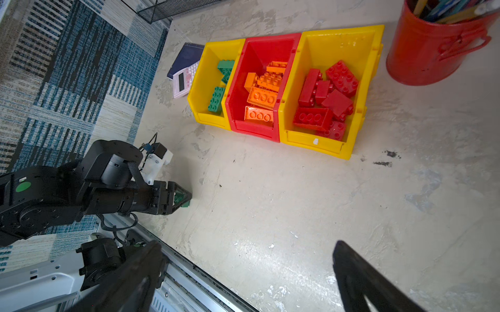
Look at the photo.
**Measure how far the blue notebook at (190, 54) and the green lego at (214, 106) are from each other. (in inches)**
10.2 in

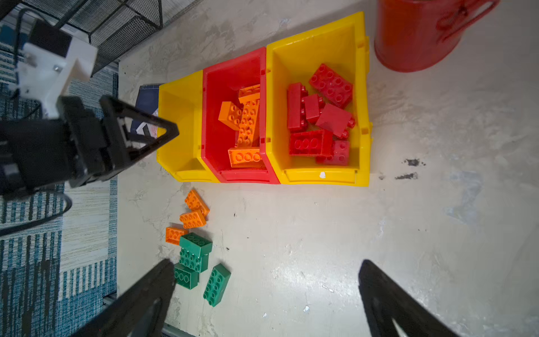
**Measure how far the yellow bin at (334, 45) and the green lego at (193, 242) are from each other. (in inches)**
15.8 in

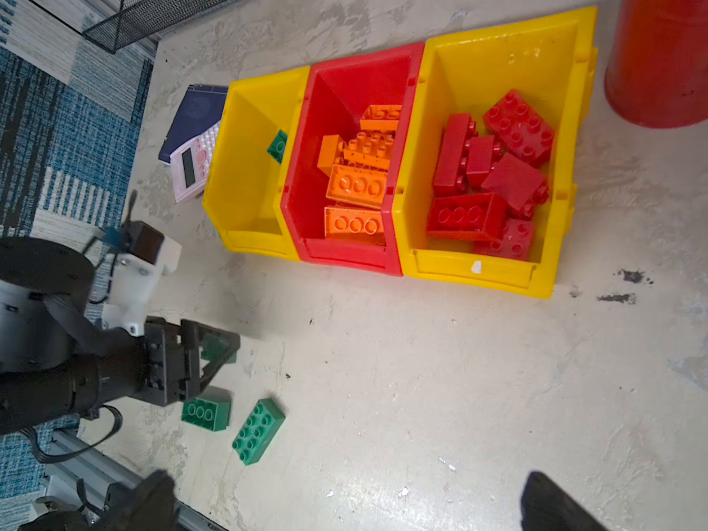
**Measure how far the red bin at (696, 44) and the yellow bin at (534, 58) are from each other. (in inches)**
3.9 in

